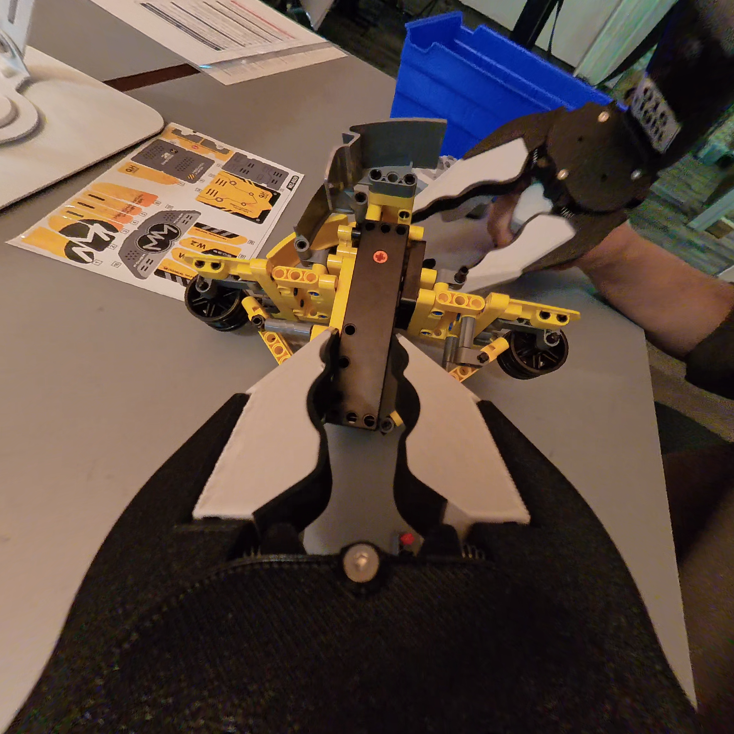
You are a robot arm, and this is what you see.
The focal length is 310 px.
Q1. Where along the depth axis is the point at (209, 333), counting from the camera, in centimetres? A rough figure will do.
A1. Approximately 20 centimetres.

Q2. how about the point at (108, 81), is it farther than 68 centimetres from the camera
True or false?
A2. False.

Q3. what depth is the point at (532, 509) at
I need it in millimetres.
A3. Looks like 64 millimetres.

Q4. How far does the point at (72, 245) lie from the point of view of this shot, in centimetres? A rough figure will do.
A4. Depth: 20 centimetres.

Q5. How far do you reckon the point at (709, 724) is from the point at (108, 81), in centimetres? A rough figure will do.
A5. Roughly 65 centimetres.

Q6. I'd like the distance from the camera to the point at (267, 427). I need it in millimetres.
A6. About 84 millimetres.

